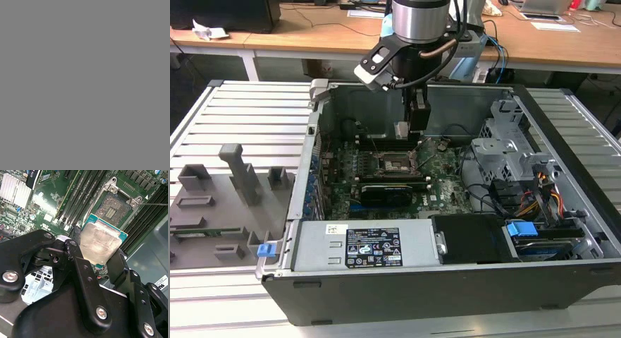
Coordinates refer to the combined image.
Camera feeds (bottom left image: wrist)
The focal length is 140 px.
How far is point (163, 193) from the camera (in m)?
0.232
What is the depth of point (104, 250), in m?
0.147
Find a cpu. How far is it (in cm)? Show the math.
Location: (100, 241)
Opposite edges: (81, 231), (115, 252)
Span in the image = sqrt((115 - 81)^2 + (252 - 231)^2) = 40 px
Actual span ≈ 4.2 cm
Depth = focal length * actual span / span in the image = 140 * 4.2 / 40 = 14.7 cm
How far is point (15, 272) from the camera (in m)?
0.063
